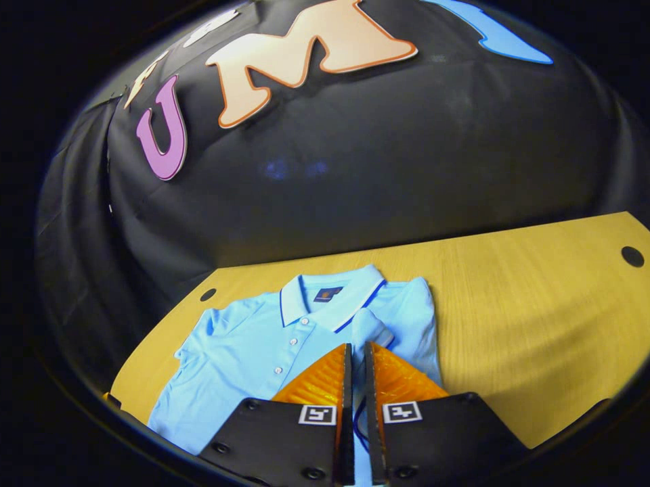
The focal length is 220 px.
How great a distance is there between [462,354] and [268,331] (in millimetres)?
255

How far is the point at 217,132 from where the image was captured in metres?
0.339

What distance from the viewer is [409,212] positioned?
33.4 centimetres

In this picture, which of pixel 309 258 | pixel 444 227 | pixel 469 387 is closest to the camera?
pixel 469 387

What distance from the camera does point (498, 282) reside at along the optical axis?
197 millimetres

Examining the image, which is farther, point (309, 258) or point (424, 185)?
point (309, 258)

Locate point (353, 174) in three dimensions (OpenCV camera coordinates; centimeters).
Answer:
(4.3, -12.4, 32.7)

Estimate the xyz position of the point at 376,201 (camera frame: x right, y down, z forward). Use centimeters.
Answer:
(8.2, -7.9, 34.1)

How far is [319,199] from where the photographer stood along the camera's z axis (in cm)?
37.0

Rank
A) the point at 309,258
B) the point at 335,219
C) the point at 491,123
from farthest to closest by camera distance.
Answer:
the point at 309,258
the point at 335,219
the point at 491,123

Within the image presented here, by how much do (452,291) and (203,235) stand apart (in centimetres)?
56.1

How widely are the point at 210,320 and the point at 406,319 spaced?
361 millimetres

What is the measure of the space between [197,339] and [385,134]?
1.650 feet

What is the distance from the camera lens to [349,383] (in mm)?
86

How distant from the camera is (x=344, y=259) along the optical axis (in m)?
0.417

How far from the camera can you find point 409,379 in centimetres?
8.4

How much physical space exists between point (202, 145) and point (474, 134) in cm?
50.0

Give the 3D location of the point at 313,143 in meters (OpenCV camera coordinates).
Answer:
(-0.024, -0.182, 0.314)

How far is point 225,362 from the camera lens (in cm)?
24.5

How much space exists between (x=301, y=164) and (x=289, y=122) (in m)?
0.087

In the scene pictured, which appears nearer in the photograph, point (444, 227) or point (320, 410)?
point (320, 410)

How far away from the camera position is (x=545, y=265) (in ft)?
0.559

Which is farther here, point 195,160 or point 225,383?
point 195,160
